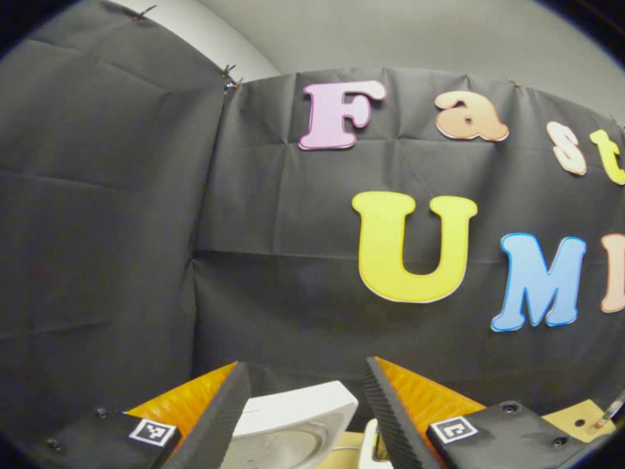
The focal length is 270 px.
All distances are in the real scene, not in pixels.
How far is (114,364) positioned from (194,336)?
1.093 feet

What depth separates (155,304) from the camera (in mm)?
667

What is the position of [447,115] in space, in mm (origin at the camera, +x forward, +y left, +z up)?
(726, -462, 469)

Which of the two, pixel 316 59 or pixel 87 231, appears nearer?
pixel 87 231

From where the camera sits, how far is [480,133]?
67.7cm

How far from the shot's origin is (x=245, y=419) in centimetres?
17.1

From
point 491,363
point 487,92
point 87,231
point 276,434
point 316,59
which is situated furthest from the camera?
point 316,59

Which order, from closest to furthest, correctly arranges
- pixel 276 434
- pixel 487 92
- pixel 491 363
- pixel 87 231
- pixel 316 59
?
1. pixel 276 434
2. pixel 87 231
3. pixel 491 363
4. pixel 487 92
5. pixel 316 59

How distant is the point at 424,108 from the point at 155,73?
37.40 inches

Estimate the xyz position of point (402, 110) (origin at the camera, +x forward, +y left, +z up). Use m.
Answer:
(0.785, -0.318, 0.500)

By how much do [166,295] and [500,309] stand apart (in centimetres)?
101.6

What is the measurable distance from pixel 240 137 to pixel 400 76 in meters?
0.70

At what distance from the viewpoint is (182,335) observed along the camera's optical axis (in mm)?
740

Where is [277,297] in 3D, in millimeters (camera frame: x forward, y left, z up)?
(756, 104, -214)

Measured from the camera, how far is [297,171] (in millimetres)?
832

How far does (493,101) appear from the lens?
660mm

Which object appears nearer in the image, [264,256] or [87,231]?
[87,231]

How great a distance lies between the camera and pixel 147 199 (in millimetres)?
669

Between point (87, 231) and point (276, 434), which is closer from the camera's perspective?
point (276, 434)

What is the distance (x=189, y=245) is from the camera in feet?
2.68

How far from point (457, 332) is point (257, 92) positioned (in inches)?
49.40

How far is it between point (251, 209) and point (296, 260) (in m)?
0.25

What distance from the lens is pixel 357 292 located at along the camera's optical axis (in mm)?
707
